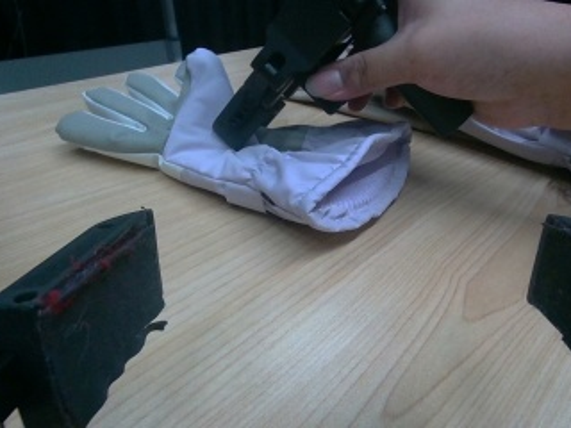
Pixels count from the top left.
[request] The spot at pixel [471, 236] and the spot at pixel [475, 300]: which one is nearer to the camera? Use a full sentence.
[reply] Of the two, the spot at pixel [471, 236] and the spot at pixel [475, 300], the one nearest the camera is the spot at pixel [475, 300].
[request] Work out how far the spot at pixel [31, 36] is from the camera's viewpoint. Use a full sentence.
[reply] From the look of it, the spot at pixel [31, 36] is 100.4 centimetres from the camera.
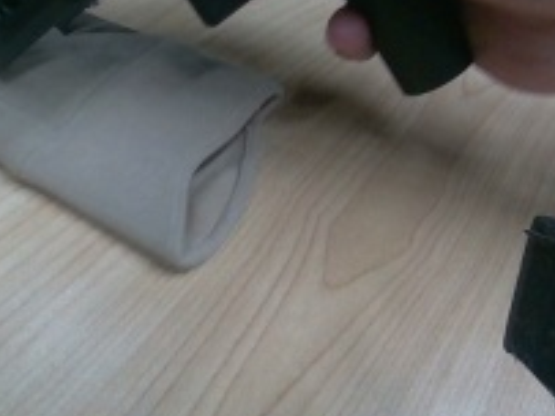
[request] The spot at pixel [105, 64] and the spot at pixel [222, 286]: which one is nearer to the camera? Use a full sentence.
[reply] Of the two, the spot at pixel [105, 64] and the spot at pixel [222, 286], the one nearest the camera is the spot at pixel [222, 286].
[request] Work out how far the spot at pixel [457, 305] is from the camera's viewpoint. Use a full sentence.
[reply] From the look of it, the spot at pixel [457, 305] is 17.6 centimetres from the camera.
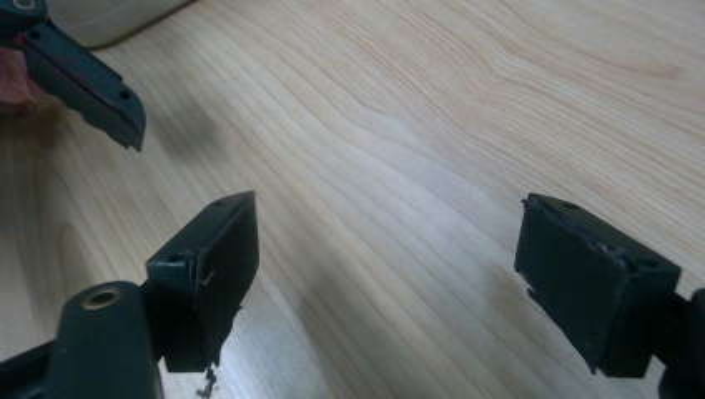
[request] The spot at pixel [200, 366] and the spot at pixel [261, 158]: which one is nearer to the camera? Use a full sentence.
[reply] Of the two, the spot at pixel [200, 366] and the spot at pixel [261, 158], the one nearest the camera is the spot at pixel [200, 366].
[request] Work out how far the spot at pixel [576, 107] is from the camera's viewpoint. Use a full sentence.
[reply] From the look of it, the spot at pixel [576, 107] is 14.1 centimetres from the camera.
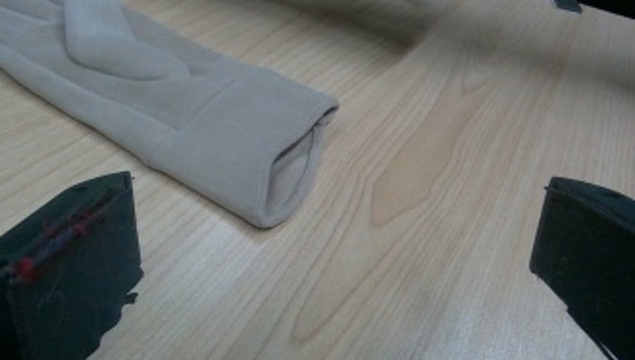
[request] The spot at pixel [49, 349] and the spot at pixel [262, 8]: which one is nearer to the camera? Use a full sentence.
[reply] Of the two, the spot at pixel [49, 349] and the spot at pixel [262, 8], the one nearest the camera is the spot at pixel [49, 349].
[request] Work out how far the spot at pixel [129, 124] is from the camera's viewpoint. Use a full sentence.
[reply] From the look of it, the spot at pixel [129, 124] is 19.1 centimetres from the camera.
